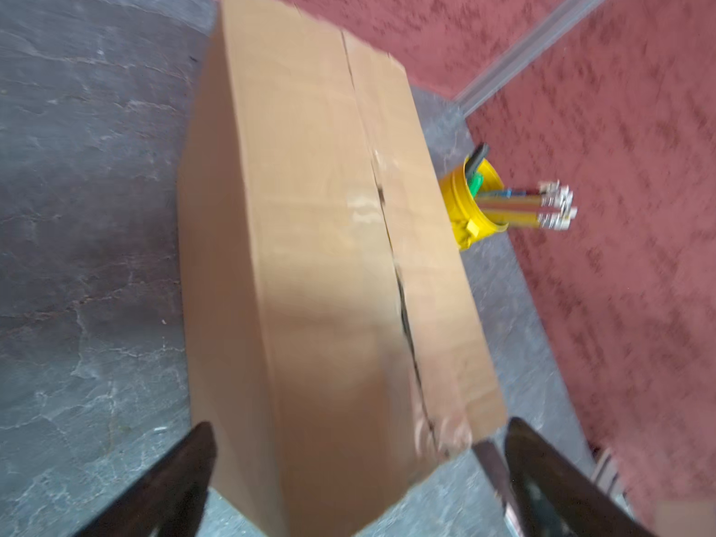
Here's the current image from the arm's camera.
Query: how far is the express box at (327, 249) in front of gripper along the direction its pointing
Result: Looks like 56 millimetres.
